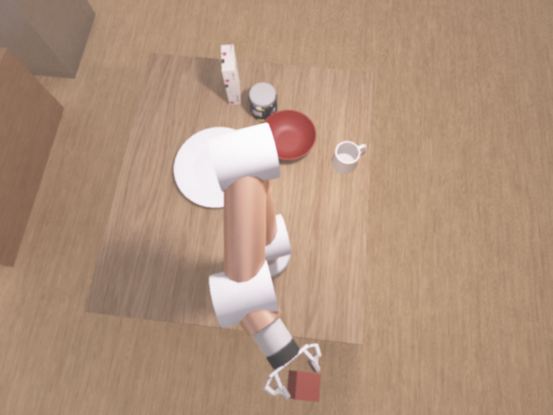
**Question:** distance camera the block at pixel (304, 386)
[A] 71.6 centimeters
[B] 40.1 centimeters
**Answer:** A

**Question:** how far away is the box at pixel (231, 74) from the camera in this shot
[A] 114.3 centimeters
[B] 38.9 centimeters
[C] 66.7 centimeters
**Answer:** A

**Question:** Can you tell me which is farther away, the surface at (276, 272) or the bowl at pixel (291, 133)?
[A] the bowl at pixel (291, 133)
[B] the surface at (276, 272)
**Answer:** A

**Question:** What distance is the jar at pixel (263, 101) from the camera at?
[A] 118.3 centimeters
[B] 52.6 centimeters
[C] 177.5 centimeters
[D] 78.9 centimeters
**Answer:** A

